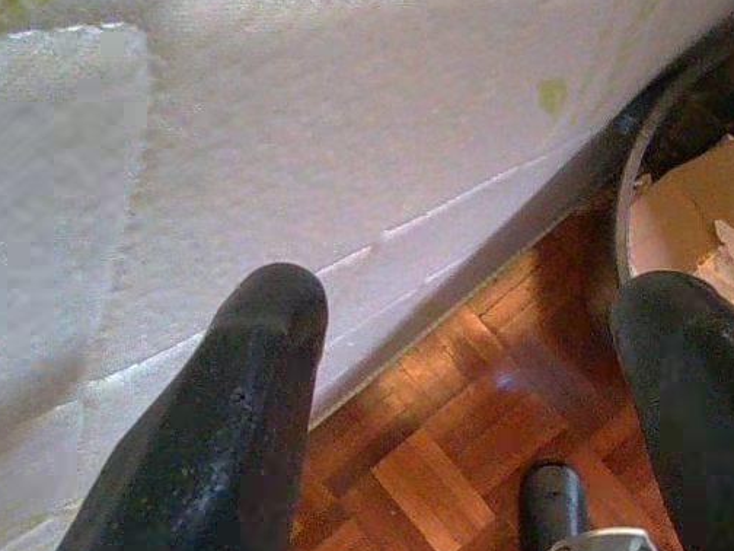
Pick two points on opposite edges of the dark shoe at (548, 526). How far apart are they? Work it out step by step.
Actual size ~ 6.7 cm
Opposite edges: (520, 526), (589, 526)
Size in the image = 589 - 520 = 69 px
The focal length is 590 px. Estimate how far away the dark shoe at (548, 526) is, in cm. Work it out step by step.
Depth = focal length * actual size / size in the image = 590 * 6.7 / 69 = 57.3 cm
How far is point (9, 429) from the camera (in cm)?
13.5
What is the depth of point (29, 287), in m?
0.101
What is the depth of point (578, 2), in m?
0.170
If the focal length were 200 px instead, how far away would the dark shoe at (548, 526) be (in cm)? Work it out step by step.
Depth = focal length * actual size / size in the image = 200 * 6.7 / 69 = 19.4 cm
